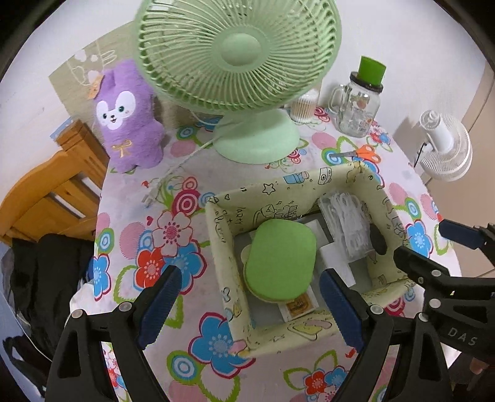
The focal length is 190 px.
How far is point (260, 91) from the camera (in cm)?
16.8
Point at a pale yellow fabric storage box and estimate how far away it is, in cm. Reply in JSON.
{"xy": [226, 247], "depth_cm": 17.4}
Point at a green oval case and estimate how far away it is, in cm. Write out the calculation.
Location: (280, 263)
Opposite edges: (246, 256), (313, 267)
Span in the image = sqrt((313 - 246)^2 + (267 - 256)^2) = 68 px
Real span: about 7.5 cm
Distance = focal length * real span / span in the image = 190 * 7.5 / 68 = 21.0 cm
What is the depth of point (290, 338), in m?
0.13
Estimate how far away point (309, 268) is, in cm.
19.1
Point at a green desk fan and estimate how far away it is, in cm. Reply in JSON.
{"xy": [238, 56], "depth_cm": 12.2}
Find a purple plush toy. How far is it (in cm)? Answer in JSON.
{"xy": [128, 116], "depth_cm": 24.2}
